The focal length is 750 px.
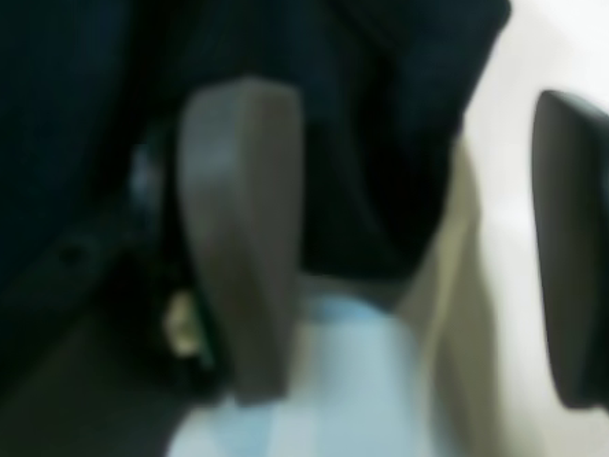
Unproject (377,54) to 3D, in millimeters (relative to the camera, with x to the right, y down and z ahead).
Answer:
(13, -31, 132)

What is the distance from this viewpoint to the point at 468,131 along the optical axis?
0.436ft

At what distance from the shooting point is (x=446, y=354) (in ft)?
0.49

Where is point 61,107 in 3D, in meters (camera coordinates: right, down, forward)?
(-0.042, -0.022, 0.141)

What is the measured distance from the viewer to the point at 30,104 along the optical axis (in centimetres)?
14.2

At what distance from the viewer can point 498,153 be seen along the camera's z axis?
0.14m

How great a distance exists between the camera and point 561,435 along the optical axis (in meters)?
0.15

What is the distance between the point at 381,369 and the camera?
5.98 inches

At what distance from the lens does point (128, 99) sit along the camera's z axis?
13.9 centimetres

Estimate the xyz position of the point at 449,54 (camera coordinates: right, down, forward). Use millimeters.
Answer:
(26, -31, 130)

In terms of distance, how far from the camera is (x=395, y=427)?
0.15 metres

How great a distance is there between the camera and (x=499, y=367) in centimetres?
14.8

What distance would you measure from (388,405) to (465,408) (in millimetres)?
16

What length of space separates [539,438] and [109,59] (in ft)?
0.36
